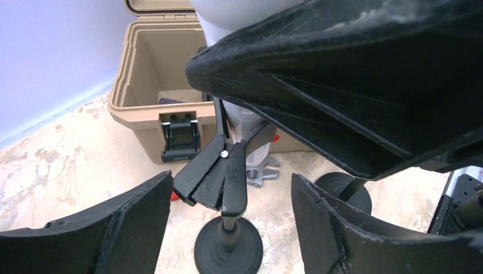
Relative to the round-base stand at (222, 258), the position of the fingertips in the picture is higher.
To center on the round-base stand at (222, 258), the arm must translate left.
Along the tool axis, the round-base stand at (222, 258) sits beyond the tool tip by 3.3 cm.
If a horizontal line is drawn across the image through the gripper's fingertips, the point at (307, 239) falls below it.
